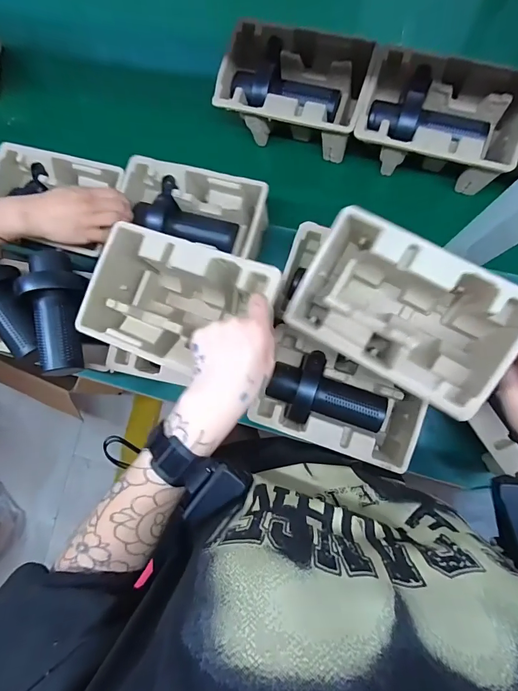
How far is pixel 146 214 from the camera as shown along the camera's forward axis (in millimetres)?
571

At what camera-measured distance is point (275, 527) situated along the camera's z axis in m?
0.25

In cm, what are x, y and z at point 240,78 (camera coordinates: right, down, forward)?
(-3.0, -41.6, 57.2)

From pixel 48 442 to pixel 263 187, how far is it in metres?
1.47

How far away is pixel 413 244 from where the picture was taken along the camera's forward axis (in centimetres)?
38.2

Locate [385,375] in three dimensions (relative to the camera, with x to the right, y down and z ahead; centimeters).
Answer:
(13.8, 3.3, 39.9)

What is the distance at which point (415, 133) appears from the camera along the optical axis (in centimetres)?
52.9

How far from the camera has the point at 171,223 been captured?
589 mm

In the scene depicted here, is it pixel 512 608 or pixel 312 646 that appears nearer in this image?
pixel 312 646

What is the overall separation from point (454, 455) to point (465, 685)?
0.47 meters

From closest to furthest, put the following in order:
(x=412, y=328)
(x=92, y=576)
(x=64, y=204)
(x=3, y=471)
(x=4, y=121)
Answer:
(x=92, y=576), (x=412, y=328), (x=64, y=204), (x=4, y=121), (x=3, y=471)

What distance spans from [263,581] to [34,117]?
948 mm

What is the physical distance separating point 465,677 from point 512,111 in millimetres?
674

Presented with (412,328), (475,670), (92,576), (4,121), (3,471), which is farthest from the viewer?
(3,471)

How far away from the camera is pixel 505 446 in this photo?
467 mm

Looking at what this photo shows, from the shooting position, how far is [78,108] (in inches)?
31.03

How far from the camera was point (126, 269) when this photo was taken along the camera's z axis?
48.2cm

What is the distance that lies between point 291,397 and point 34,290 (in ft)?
1.27

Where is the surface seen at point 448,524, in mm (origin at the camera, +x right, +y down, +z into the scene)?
(143, 135, 277)

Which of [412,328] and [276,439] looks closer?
[412,328]

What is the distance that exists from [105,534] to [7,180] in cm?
60.6

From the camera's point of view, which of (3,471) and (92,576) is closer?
(92,576)

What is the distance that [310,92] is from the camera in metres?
0.57
